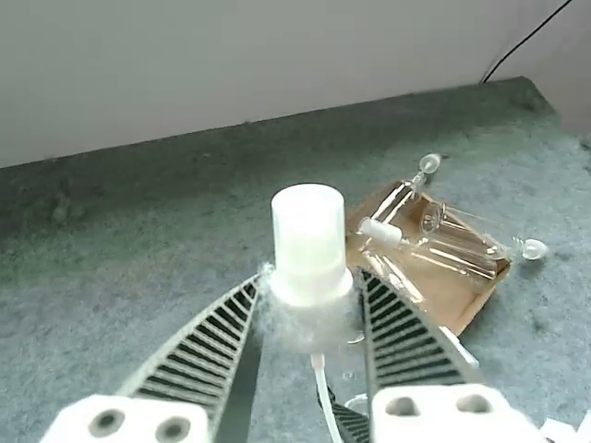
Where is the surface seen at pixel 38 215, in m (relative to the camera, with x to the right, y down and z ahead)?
(-0.274, -0.006, 0.447)

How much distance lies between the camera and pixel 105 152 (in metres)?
0.508

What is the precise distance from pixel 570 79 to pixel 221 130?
653 mm

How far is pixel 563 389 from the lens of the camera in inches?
16.22

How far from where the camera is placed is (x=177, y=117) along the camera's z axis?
1.693 feet

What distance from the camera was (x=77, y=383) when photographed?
0.359 meters

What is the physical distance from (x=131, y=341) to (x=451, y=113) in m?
0.541

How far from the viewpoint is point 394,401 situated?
0.078 meters

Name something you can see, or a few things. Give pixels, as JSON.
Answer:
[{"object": "tube", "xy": [320, 389]}]

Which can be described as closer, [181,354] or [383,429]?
[383,429]

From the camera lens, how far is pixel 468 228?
45.8 centimetres

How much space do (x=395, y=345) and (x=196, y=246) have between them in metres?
0.376

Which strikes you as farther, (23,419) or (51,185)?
(51,185)

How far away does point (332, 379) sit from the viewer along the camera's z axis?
38.9 centimetres

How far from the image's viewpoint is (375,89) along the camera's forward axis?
1.976 ft

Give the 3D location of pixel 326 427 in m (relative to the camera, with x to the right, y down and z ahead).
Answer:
(0.027, 0.180, 0.365)

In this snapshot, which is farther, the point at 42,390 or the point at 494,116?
the point at 494,116

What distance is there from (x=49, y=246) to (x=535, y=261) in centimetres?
54.1
